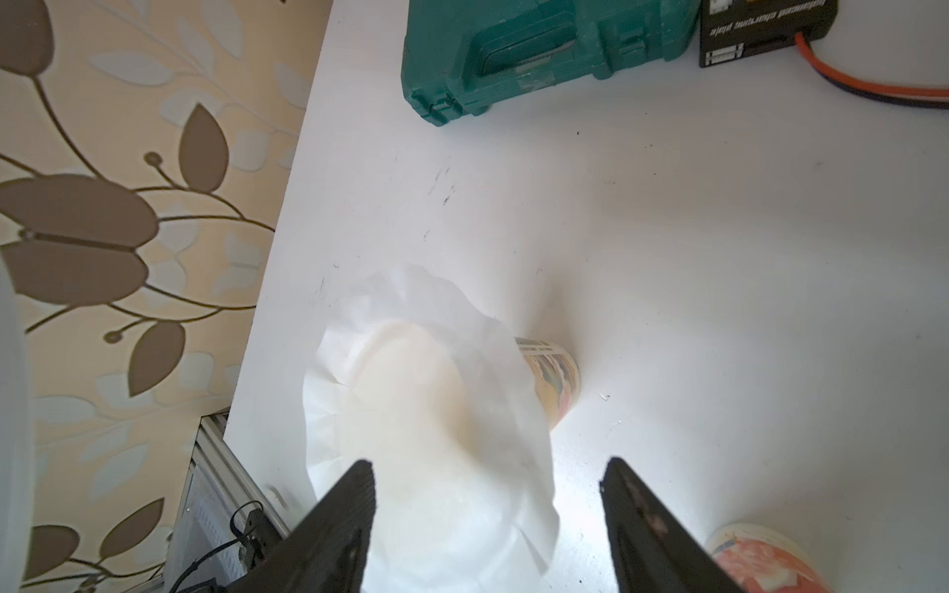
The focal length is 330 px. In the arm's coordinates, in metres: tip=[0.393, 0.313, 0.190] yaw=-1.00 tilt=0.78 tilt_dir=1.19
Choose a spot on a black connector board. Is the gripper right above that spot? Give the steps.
Black connector board: pixel (746, 27)
Spot straight below the gripper: (509, 462)
Error right in the image ≈ 0.102 m
Error up in the image ≈ 0.228 m
Image right, in the arm's axes = (cos(yaw), sin(yaw)) = (cos(-1.00), sin(-1.00)) = (0.540, -0.841)
Image up, in the arm's axes = (-sin(yaw), cos(yaw)) = (0.841, 0.540)
Move = error right * image right + error up * image up = 0.102 * (0.540, -0.841) + 0.228 * (0.841, 0.540) = (0.247, 0.037) m
Goal = tip + move = (0.393, 0.313) + (0.247, 0.037) = (0.640, 0.350) m
Length of the move = sqrt(0.247^2 + 0.037^2) = 0.250 m
Lined up (within 0.02 m)? 0.250 >= 0.02, so no
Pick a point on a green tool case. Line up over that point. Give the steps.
Green tool case: pixel (486, 50)
Spot straight below the gripper: (509, 462)
Error right in the image ≈ -0.082 m
Error up in the image ≈ 0.278 m
Image right, in the arm's axes = (cos(yaw), sin(yaw)) = (cos(-1.00), sin(-1.00)) = (0.540, -0.841)
Image up, in the arm's axes = (-sin(yaw), cos(yaw)) = (0.841, 0.540)
Move = error right * image right + error up * image up = -0.082 * (0.540, -0.841) + 0.278 * (0.841, 0.540) = (0.190, 0.219) m
Goal = tip + move = (0.393, 0.313) + (0.190, 0.219) = (0.583, 0.532) m
Length of the move = sqrt(0.190^2 + 0.219^2) = 0.290 m
Lined up before moving (within 0.02 m)? 0.290 >= 0.02, so no
